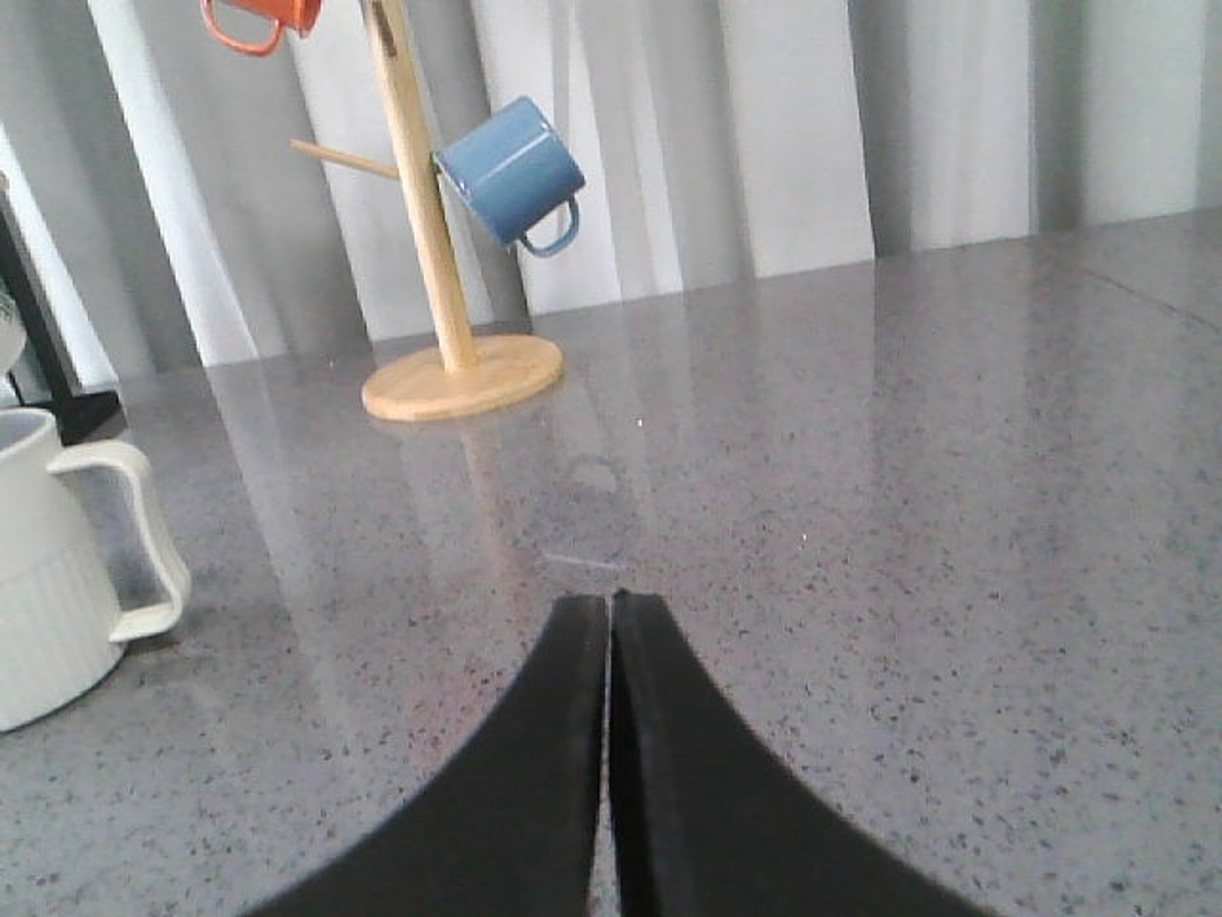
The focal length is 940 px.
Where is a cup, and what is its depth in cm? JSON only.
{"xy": [510, 170], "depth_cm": 56.1}
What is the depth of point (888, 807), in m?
0.234
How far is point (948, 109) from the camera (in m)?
0.711
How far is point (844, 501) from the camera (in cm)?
39.4
